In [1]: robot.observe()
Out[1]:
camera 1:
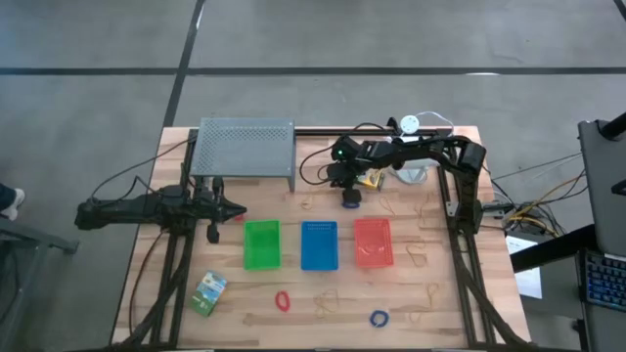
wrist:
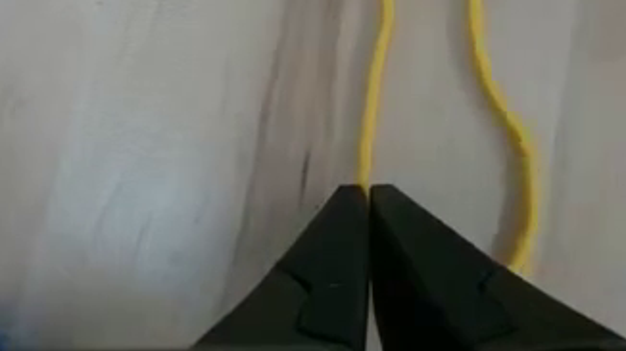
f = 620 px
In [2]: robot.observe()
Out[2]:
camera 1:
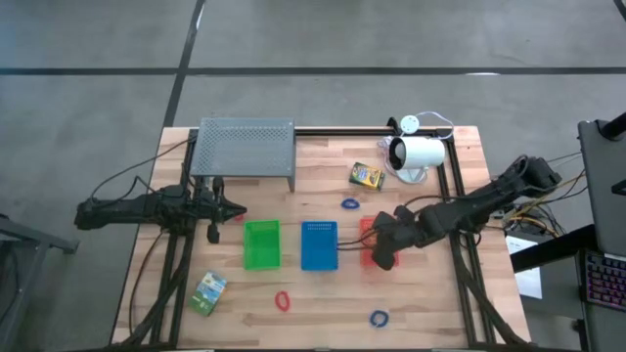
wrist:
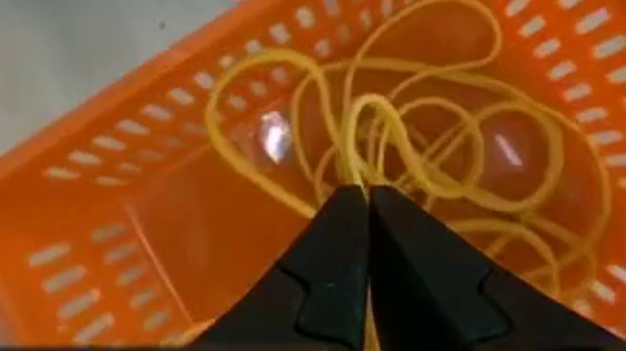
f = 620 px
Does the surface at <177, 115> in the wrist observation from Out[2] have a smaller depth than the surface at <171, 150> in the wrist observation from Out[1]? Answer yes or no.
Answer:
no
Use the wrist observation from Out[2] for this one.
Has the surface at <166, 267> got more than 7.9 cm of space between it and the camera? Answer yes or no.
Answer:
yes
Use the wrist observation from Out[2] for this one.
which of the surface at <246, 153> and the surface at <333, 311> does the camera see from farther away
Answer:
the surface at <246, 153>
